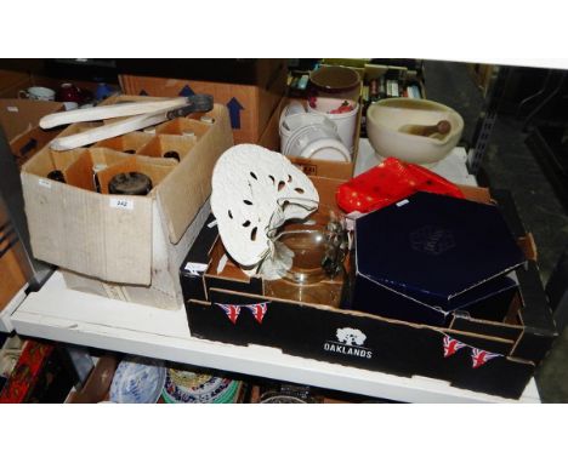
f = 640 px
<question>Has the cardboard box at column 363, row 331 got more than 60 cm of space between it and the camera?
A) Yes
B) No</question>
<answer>A)</answer>
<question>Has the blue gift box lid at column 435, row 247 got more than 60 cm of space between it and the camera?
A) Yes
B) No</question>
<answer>A)</answer>
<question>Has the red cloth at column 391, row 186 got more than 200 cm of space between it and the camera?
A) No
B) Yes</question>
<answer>A)</answer>
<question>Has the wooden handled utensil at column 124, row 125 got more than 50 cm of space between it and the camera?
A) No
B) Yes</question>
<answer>B)</answer>
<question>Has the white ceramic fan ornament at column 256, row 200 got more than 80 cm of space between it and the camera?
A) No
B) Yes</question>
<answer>B)</answer>
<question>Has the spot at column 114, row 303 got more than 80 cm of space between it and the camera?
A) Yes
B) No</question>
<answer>A)</answer>
